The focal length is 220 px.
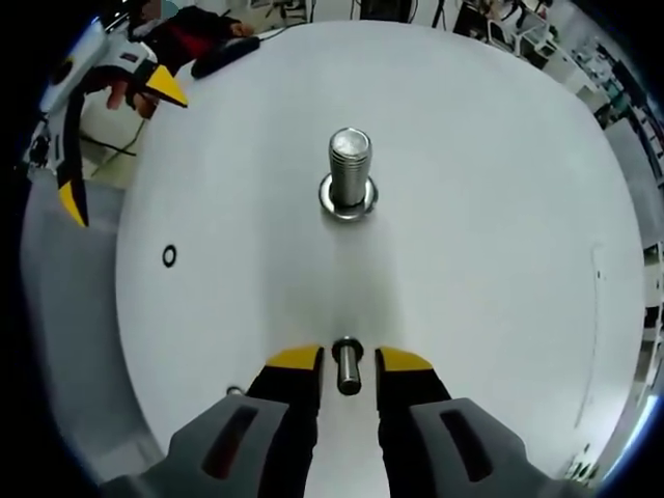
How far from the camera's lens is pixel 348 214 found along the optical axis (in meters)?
0.133

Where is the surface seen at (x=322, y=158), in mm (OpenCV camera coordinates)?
(-13, -74, 158)

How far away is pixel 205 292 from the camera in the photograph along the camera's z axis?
14.2cm

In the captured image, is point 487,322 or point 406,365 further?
point 487,322

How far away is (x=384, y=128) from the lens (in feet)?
0.534

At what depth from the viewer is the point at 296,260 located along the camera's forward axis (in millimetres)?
145

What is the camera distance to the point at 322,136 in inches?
6.39

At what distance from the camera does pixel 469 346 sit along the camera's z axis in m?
0.130

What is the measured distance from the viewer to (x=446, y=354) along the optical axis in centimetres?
13.0

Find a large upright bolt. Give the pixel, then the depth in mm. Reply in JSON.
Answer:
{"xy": [350, 171], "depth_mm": 94}

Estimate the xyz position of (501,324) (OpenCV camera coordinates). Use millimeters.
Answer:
(126, 55, 131)

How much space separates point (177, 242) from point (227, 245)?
2.15 inches

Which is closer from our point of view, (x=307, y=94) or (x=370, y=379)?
(x=370, y=379)

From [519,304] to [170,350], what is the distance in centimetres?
29.6

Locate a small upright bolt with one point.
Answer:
[346,362]

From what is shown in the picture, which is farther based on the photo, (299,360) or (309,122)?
(309,122)

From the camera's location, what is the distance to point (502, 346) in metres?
0.128

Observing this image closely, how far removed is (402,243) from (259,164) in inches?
4.95

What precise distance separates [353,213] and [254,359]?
0.119m
